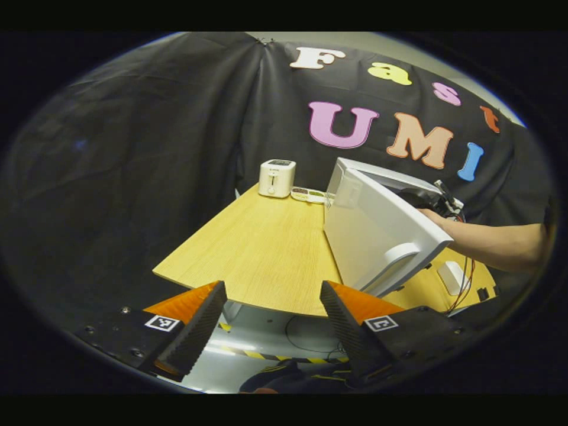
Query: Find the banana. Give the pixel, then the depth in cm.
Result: This image doesn't seem to have a banana in it.
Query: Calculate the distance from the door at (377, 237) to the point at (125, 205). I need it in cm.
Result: 61.9 cm or so.
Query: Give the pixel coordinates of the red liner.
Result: There isn't a red liner in this view.
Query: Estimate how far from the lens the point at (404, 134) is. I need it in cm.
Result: Maybe 68.4 cm.
